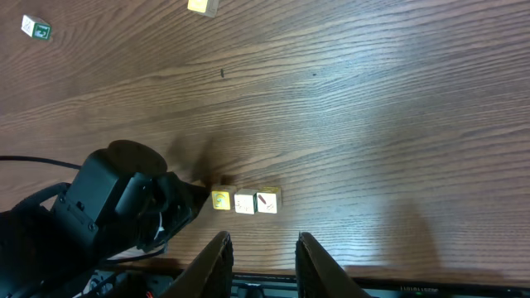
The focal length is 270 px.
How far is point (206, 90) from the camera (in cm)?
42.9
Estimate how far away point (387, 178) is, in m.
0.361
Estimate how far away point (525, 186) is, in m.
0.311
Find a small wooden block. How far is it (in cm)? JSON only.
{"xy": [224, 191], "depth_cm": 42.1}
